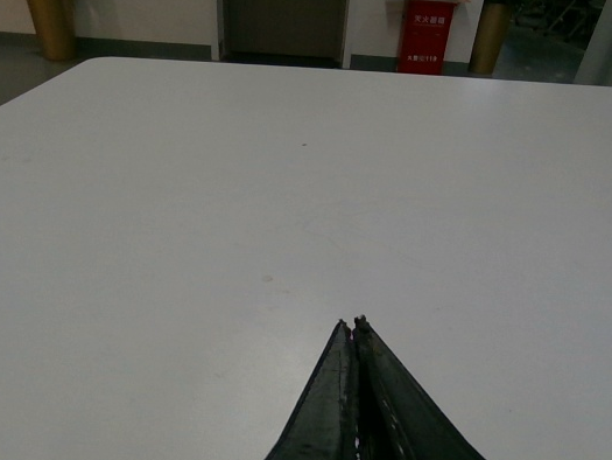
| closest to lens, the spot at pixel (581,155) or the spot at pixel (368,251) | The spot at pixel (368,251) |
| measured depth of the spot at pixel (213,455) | 154 millimetres |
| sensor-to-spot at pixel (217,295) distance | 225 millimetres |
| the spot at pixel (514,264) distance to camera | 262 millimetres |
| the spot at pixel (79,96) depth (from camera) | 484 millimetres |
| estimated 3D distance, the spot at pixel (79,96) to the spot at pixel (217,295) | 365 millimetres |
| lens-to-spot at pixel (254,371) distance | 185 millimetres |
